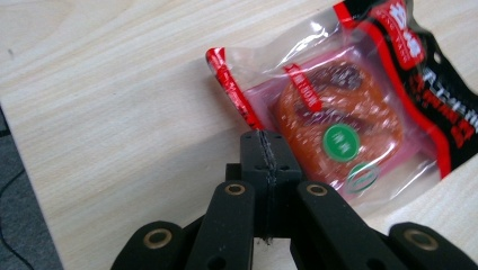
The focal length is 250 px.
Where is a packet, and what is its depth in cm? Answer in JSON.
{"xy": [352, 86], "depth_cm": 13.0}
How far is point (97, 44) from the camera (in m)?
0.135
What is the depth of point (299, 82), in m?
0.117
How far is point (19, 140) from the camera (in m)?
0.119
